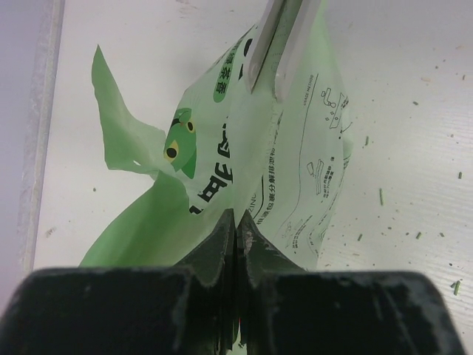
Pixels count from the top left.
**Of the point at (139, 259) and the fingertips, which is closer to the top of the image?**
The fingertips are closer to the top edge than the point at (139, 259).

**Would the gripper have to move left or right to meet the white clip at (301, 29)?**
Looks like right.

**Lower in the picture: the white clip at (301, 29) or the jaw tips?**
The jaw tips are lower in the picture.

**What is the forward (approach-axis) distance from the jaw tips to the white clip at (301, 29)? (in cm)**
Looks like 4.3 centimeters.

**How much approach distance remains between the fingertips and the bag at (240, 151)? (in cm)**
About 1.5 centimeters along the axis.

